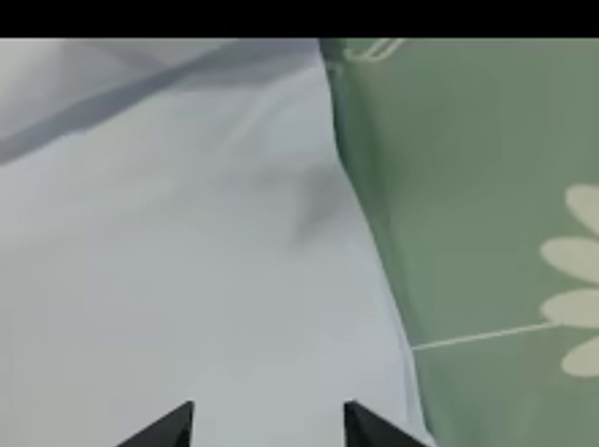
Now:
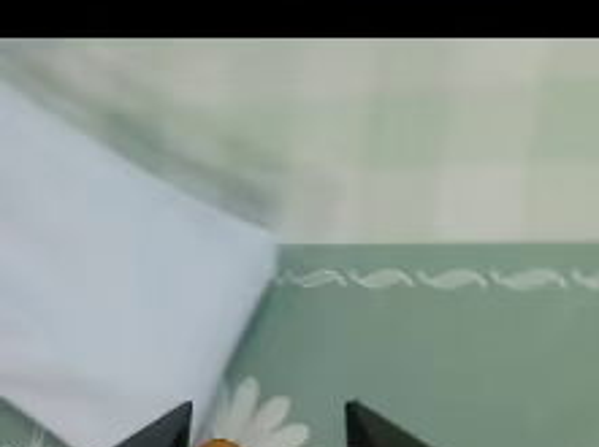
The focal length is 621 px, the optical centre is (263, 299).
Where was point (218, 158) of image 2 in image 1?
out of view
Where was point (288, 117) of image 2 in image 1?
out of view
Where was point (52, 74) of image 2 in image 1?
out of view
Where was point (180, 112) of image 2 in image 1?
out of view
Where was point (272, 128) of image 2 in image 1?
out of view
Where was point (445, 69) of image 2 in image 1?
out of view
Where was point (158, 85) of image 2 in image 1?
out of view
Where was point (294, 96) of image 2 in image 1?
out of view
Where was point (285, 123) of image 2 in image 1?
out of view
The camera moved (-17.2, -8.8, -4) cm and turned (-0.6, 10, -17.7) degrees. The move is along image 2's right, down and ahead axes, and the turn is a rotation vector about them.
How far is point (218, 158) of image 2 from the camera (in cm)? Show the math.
Same point in image 1: out of view, so can't triangulate
Depth by eye ≈ 35.2 cm
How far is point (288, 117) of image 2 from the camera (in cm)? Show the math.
Same point in image 1: out of view, so can't triangulate
Depth by eye ≈ 33.6 cm
